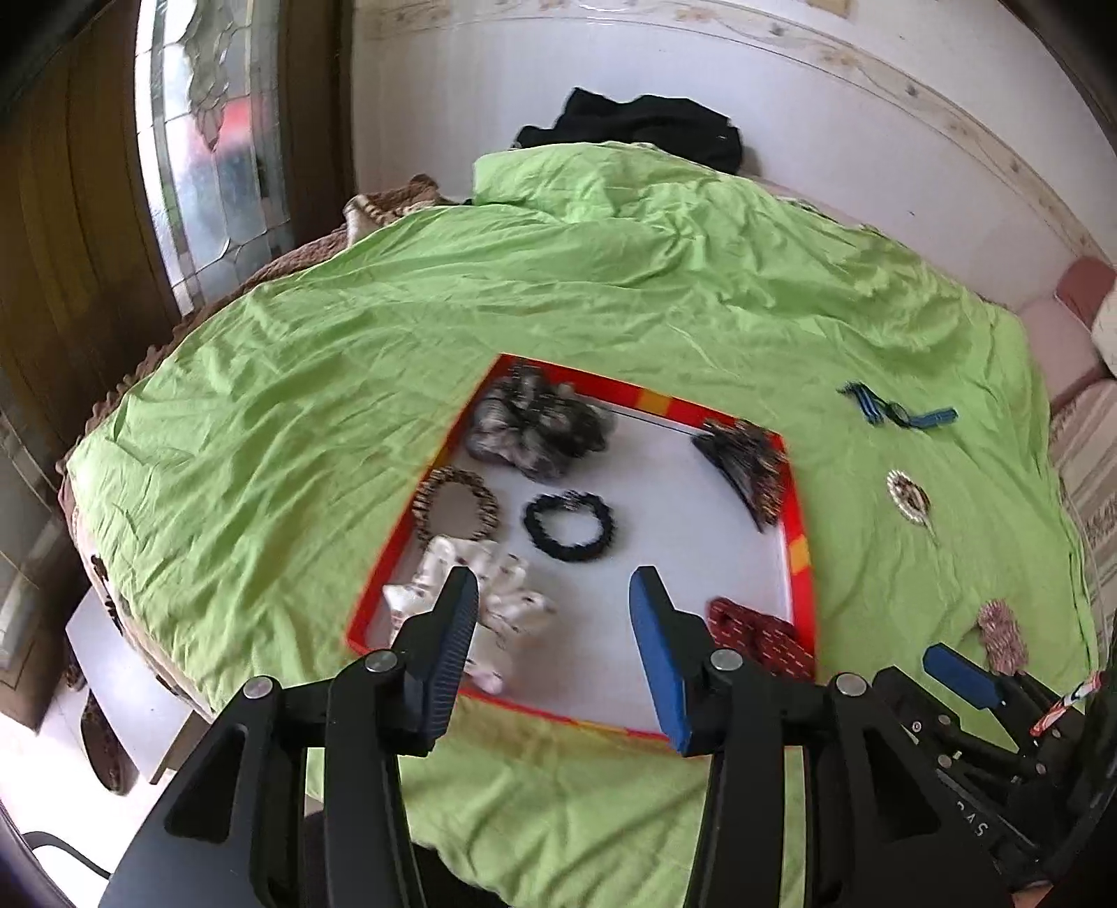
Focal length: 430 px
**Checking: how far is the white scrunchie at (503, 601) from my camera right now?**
~21.7 cm.

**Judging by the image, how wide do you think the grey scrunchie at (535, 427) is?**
~6.9 cm.

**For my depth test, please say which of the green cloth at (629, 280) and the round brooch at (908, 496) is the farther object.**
The green cloth.

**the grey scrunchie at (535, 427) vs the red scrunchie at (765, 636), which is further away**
The grey scrunchie.

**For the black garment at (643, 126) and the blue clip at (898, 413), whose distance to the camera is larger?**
The black garment.

